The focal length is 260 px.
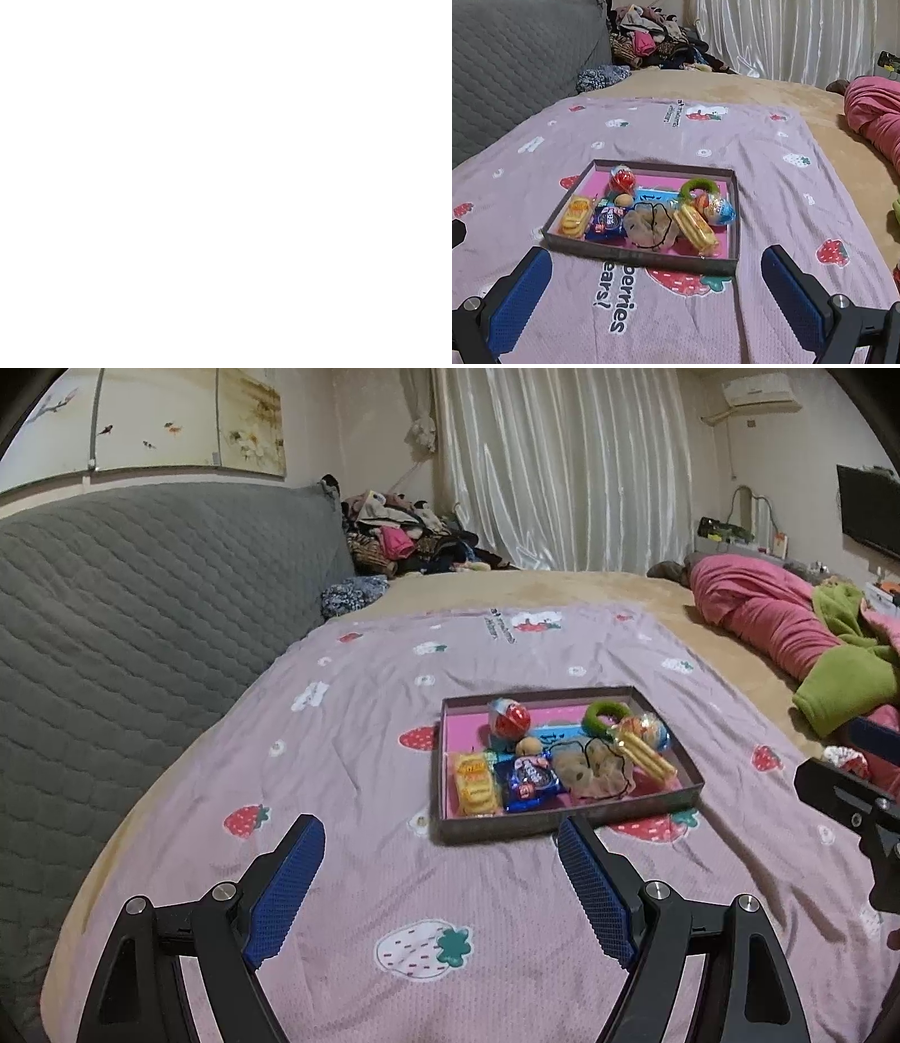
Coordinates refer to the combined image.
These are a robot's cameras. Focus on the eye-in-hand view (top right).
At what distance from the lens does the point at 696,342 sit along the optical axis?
9.75 inches

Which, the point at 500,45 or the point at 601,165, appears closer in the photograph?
the point at 601,165

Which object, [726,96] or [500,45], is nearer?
[500,45]

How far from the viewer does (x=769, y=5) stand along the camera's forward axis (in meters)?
1.956

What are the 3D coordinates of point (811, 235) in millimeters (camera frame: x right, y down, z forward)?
(234, 91, 387)

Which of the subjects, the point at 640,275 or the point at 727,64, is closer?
the point at 640,275

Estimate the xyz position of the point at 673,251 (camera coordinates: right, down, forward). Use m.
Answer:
(-0.002, 0.102, 0.367)

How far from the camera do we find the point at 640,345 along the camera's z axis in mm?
243

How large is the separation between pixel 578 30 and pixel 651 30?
714mm

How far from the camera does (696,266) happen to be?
34.0 cm

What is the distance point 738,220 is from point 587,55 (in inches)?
53.85

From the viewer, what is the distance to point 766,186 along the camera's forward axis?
506 millimetres

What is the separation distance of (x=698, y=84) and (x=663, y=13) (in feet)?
5.314

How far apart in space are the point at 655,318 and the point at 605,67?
1.533 metres

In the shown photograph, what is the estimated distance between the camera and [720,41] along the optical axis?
86.57 inches

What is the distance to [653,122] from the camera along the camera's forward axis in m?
0.764

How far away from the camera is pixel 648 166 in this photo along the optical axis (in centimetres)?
53.5
